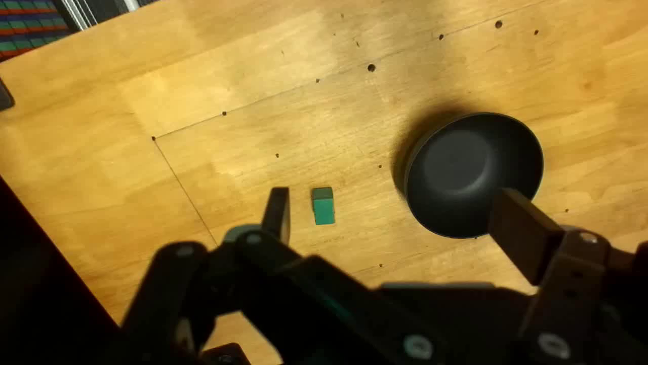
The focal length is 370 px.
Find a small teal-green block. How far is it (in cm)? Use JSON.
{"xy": [324, 207], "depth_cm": 52.8}
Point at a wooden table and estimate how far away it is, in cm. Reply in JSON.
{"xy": [243, 61], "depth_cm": 47.1}
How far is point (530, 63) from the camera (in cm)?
49.1
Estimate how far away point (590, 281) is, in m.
0.089
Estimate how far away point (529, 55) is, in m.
0.487
